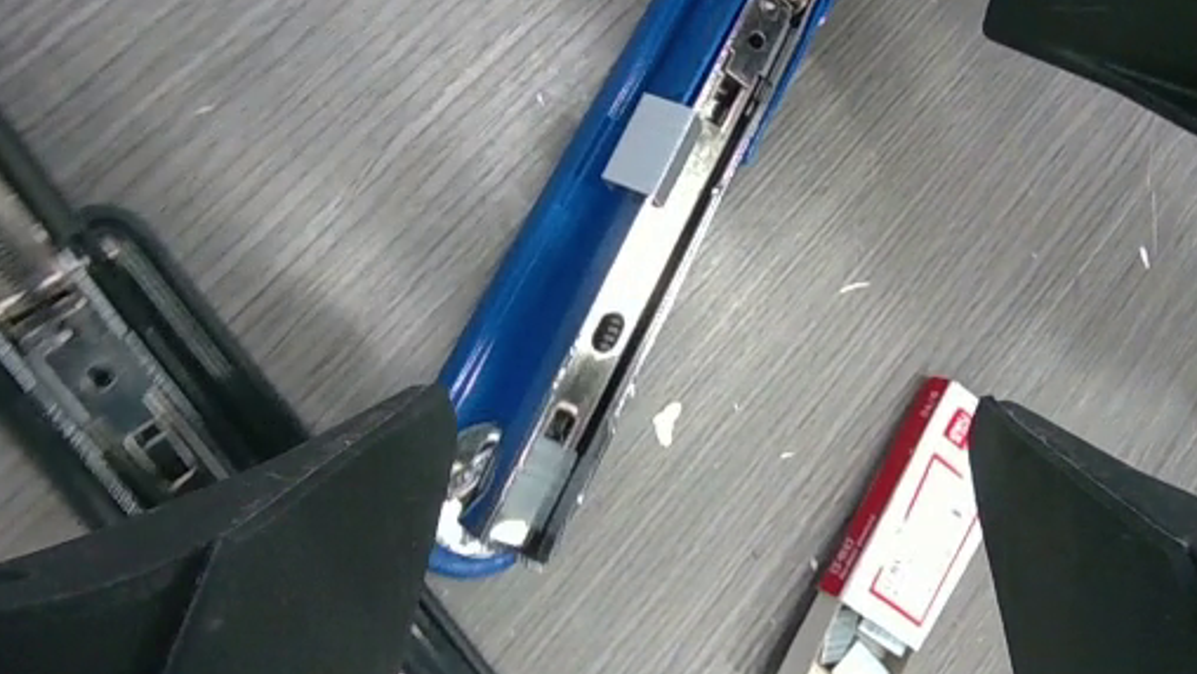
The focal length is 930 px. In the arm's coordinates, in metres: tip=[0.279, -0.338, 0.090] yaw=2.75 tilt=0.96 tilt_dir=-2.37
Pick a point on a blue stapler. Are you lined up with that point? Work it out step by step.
Blue stapler: pixel (545, 359)
Going straight down, the gripper lands at: (602, 379)
Offset right in the picture ≈ -0.009 m
Offset up in the picture ≈ 0.004 m
Picture right, in the arm's axes = (cos(yaw), sin(yaw)) = (cos(2.75), sin(2.75)) = (-0.924, 0.382)
Picture up, in the arm's axes = (-sin(yaw), cos(yaw)) = (-0.382, -0.924)
Move = offset right × picture right + offset up × picture up = -0.009 × (-0.924, 0.382) + 0.004 × (-0.382, -0.924) = (0.007, -0.007) m
New position = tip + move = (0.279, -0.338) + (0.007, -0.007) = (0.286, -0.345) m
Distance to move = √(0.007² + (-0.007)²) = 0.010 m
Lined up (within 0.02 m)? 0.010 < 0.02, so yes
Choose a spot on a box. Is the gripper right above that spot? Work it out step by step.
Box: pixel (913, 540)
Going straight down, the gripper lands at: (602, 379)
Offset right in the picture ≈ 0.098 m
Offset up in the picture ≈ -0.051 m
Picture right, in the arm's axes = (cos(yaw), sin(yaw)) = (cos(2.75), sin(2.75)) = (-0.924, 0.382)
Picture up, in the arm's axes = (-sin(yaw), cos(yaw)) = (-0.382, -0.924)
Move = offset right × picture right + offset up × picture up = 0.098 × (-0.924, 0.382) + (-0.051) × (-0.382, -0.924) = (-0.071, 0.085) m
New position = tip + move = (0.279, -0.338) + (-0.071, 0.085) = (0.208, -0.253) m
Distance to move = √((-0.071)² + 0.085²) = 0.111 m
Lined up (within 0.02 m)? 0.111 ≥ 0.02, so no
